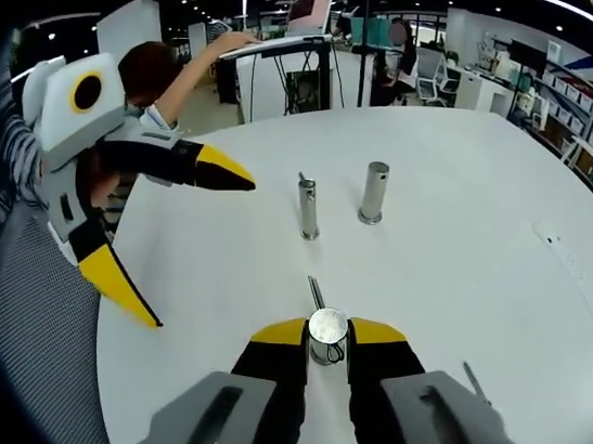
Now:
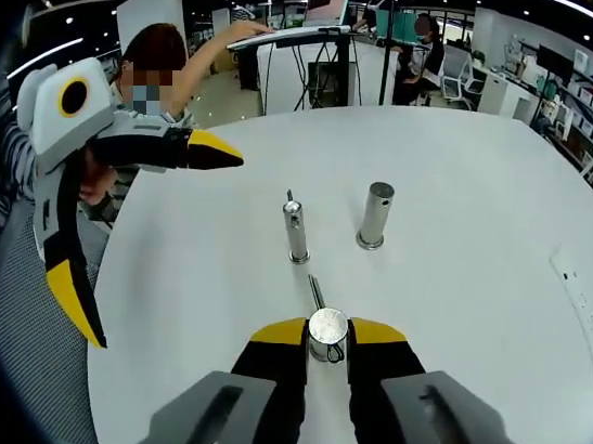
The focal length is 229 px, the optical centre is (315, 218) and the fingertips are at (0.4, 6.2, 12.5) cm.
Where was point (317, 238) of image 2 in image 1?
[322, 220]
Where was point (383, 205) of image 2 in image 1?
[381, 179]
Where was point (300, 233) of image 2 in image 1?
[312, 207]
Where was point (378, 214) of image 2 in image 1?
[377, 190]
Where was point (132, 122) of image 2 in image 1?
[141, 129]
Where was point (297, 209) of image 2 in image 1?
[312, 185]
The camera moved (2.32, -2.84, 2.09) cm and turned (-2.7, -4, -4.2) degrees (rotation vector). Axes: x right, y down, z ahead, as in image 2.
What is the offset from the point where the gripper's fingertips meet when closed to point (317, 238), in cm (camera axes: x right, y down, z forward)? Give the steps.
In image 1: (322, 220)
Lens distortion: small
Corrected for the turn = (322, 220) rotated by (2.7, 4, 4.2) degrees = (338, 210)
Parallax in y = 210 - 238 = -28 px
Pixels from centre = 210 - 218 = -8 px
Depth = (focal length * move down - pixels from centre * move ahead) / parallax = (229 * (-2.84) - (-8) * 2.09) / (-28) = (-650.36 - (-16.72)) / (-28) = -633.64 / (-28) = 22.6 cm
Right of the camera = (x - centre x) * depth / focal length = (317 - 315) * 22.6 / 229 = 0.2 cm
Down from the camera = (y - centre y) * depth / focal length = (238 - 218) * 22.6 / 229 = 2.0 cm
Offset = (right, down, depth) - fingertips = (0.2, 2.0, 22.6) - (0.4, 6.2, 12.5) = (-0.2, -4.2, 10.1) cm
Between the fingers? no
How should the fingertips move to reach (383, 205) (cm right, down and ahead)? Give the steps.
In image 1: (381, 179)
Lens distortion: small
Corrected for the turn = (381, 179) rotated by (2.7, 4, 4.2) degrees = (403, 172)
Parallax in y = 172 - 205 = -33 px
Pixels from centre = 172 - 218 = -46 px
Depth = (focal length * move down - pixels from centre * move ahead) / parallax = (229 * (-2.84) - (-46) * 2.09) / (-33) = (-650.36 - (-96.14)) / (-33) = -554.22 / (-33) = 16.8 cm
Right of the camera = (x - centre x) * depth / focal length = (383 - 315) * 16.8 / 229 = 5.0 cm
Down from the camera = (y - centre y) * depth / focal length = (205 - 218) * 16.8 / 229 = -1.0 cm
Offset = (right, down, depth) - fingertips = (5.0, -1.0, 16.8) - (0.4, 6.2, 12.5) = (4.6, -7.2, 4.3) cm
Between the fingers? no
